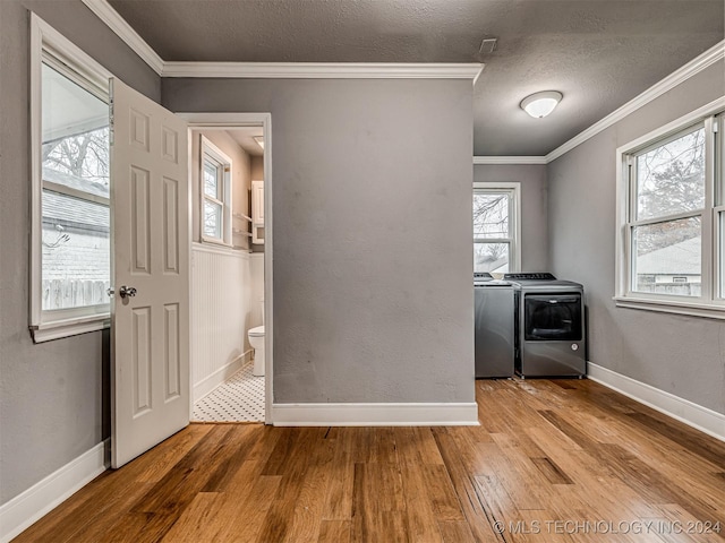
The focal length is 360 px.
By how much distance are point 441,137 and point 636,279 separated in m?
2.22

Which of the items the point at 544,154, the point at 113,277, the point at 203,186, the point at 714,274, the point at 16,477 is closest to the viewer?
the point at 16,477

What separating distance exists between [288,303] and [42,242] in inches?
53.3

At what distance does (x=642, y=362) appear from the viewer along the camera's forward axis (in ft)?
9.77

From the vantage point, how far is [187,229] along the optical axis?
2504 mm

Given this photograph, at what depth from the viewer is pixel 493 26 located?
2092 mm

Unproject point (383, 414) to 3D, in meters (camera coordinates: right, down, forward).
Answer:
(0.15, 1.01, 2.54)

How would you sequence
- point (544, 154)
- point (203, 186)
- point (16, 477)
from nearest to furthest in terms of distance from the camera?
1. point (16, 477)
2. point (203, 186)
3. point (544, 154)

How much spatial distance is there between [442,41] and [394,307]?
173 cm

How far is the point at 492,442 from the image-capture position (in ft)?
7.44

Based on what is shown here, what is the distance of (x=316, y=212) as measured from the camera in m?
2.56

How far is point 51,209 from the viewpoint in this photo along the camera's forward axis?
1.72m

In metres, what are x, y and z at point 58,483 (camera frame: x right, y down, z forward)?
(-1.42, 0.99, 1.68)

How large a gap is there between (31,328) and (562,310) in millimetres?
4096

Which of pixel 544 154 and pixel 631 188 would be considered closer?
pixel 631 188

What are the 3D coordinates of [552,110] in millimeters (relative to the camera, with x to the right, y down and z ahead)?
(1567, -1334, 2982)

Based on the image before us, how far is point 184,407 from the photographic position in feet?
8.07

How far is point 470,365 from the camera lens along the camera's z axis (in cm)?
257

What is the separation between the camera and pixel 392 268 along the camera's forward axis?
2.57 meters

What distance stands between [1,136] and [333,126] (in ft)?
5.69

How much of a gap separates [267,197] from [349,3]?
4.09 ft

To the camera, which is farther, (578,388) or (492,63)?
(578,388)

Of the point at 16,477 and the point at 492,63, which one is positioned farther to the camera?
the point at 492,63
